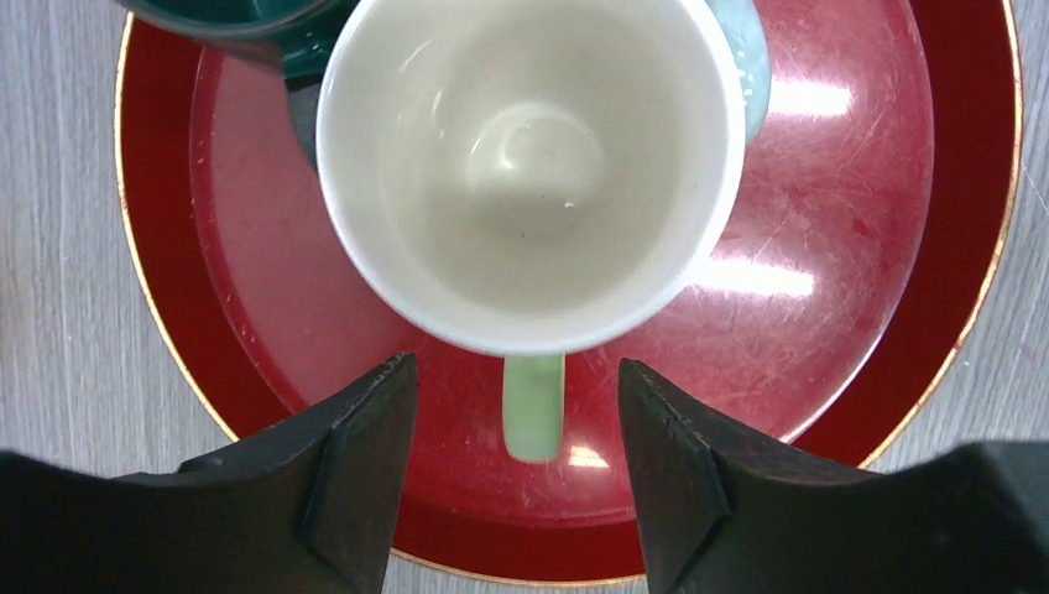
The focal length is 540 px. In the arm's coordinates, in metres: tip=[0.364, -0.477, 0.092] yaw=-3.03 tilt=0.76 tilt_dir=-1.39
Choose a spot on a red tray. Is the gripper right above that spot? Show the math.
Red tray: pixel (278, 327)
Where the gripper would land: (515, 364)
Offset right in the picture ≈ -0.101 m
Offset up in the picture ≈ -0.002 m
Picture right, in the arm's axes = (cos(yaw), sin(yaw)) = (cos(-3.03), sin(-3.03)) = (-0.994, -0.111)
Picture up, in the arm's axes = (-sin(yaw), cos(yaw)) = (0.111, -0.994)
Move = offset right * picture right + offset up * picture up = -0.101 * (-0.994, -0.111) + (-0.002) * (0.111, -0.994) = (0.100, 0.013) m
Goal = tip + move = (0.364, -0.477) + (0.100, 0.013) = (0.464, -0.464) m
Distance to move = sqrt(0.100^2 + 0.013^2) = 0.101 m
Lined up (within 0.02 m)? 0.101 >= 0.02, so no
